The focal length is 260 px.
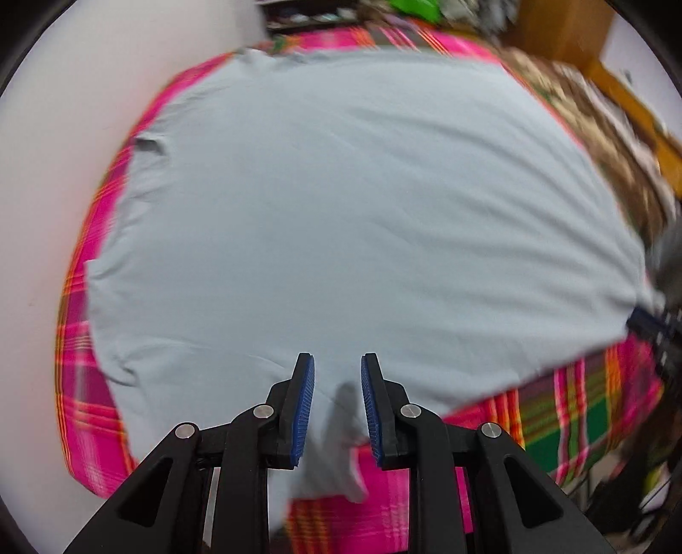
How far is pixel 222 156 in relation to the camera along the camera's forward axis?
21.6 cm

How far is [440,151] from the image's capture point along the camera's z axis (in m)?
0.211

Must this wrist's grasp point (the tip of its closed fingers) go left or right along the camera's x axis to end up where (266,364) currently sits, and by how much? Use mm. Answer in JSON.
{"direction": "left", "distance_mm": 46}

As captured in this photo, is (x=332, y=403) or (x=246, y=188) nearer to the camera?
(x=332, y=403)

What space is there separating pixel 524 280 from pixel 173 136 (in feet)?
1.334

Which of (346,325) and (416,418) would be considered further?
(346,325)

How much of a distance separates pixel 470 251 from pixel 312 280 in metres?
0.118

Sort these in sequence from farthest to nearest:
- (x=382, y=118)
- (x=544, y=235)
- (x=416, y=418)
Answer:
(x=382, y=118) → (x=544, y=235) → (x=416, y=418)

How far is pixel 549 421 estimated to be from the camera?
134 mm

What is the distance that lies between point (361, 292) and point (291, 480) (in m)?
0.131

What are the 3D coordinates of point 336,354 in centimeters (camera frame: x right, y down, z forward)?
(-0.2, 3.8, 15.8)

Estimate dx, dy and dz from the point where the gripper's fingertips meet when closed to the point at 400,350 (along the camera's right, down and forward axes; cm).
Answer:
(3.7, 0.1, 2.7)

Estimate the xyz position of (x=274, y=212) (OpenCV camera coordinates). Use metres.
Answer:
(-0.051, -0.061, 0.191)

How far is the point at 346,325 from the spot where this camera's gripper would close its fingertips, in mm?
36

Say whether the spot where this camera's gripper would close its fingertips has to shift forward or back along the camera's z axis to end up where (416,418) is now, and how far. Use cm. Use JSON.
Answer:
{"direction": "back", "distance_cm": 5.8}

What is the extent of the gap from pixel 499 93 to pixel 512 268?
32.9cm

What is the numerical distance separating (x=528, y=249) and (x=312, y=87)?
0.302m

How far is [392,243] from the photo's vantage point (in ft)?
0.593

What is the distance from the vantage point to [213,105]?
25.2cm

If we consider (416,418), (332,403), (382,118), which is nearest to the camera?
(416,418)

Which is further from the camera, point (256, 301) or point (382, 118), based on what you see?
point (382, 118)

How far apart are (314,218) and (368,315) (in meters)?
0.081

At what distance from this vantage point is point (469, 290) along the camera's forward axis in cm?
16.9

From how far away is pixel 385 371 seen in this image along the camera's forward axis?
154 millimetres

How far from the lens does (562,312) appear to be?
16.1 centimetres

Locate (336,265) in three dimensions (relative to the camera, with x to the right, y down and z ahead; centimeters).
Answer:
(-0.3, -1.8, 17.6)

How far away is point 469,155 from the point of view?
0.693 ft
